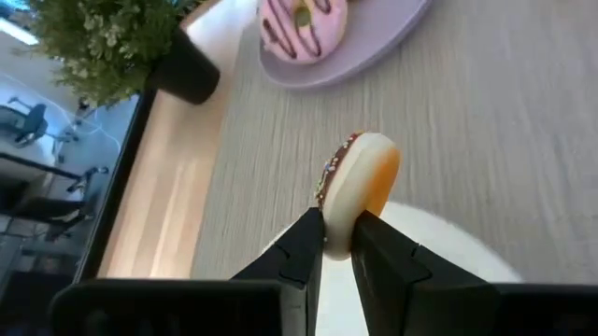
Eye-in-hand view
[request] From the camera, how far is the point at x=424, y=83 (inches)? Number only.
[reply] 8.4
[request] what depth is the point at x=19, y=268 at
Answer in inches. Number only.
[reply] 113.7
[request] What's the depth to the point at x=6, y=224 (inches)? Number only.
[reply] 117.9
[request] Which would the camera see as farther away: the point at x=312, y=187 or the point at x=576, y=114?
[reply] point at x=312, y=187
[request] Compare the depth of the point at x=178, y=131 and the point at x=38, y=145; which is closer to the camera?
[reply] point at x=178, y=131
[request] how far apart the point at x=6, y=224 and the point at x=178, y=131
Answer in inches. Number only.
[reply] 150.2
